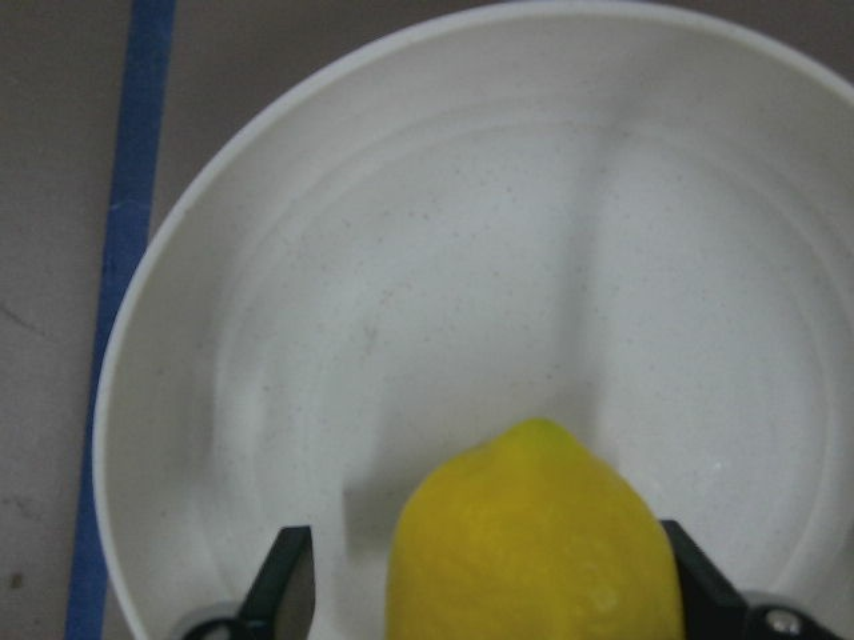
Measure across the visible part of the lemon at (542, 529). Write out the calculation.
Physical span ≈ 5.3 cm
Edges: (396, 529), (662, 529)
Apparent span = 662 − 396 = 266 px
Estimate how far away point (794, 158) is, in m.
0.132
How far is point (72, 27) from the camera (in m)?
0.142
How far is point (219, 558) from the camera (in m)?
0.152
